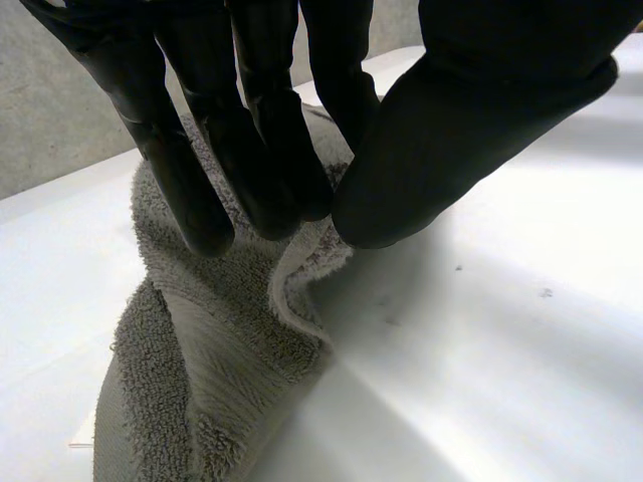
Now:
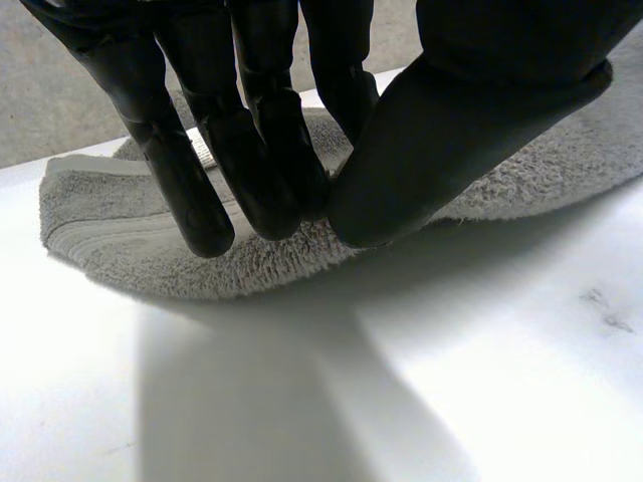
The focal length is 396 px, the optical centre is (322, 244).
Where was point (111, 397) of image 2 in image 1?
[21, 452]
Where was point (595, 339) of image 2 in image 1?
[376, 336]
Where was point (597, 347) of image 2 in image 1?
[376, 342]
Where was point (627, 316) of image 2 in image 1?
[400, 314]
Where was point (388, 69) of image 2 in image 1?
hidden
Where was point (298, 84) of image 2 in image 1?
hidden
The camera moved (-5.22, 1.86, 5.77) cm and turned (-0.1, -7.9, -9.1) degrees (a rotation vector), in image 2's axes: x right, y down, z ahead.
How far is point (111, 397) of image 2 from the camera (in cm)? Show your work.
Same point in image 1: (21, 452)
Lens distortion: small
With the camera's turn undone = (21, 452) rotated by (0.1, 7.9, 9.1) degrees = (74, 391)
Shift in x = 74 - 111 = -37 px
Pixels from centre = 74 - 322 = -248 px
Depth = (focal length × move right - pixels from centre × move ahead) / shift = (396 × (-5.22) - (-248) × 5.77) / (-37) = (-2067.12 - (-1430.96)) / (-37) = -636.16 / (-37) = 17.2 cm
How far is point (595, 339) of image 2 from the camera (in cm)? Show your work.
Same point in image 1: (376, 336)
Lens distortion: small
With the camera's turn undone = (376, 336) rotated by (0.1, 7.9, 9.1) degrees = (417, 350)
Shift in x = 417 - 595 = -178 px
Pixels from centre = 417 - 322 = 95 px
Depth = (focal length × move right - pixels from centre × move ahead) / shift = (396 × (-5.22) - 95 × 5.77) / (-178) = (-2067.12 - 548.15) / (-178) = -2615.27 / (-178) = 14.7 cm
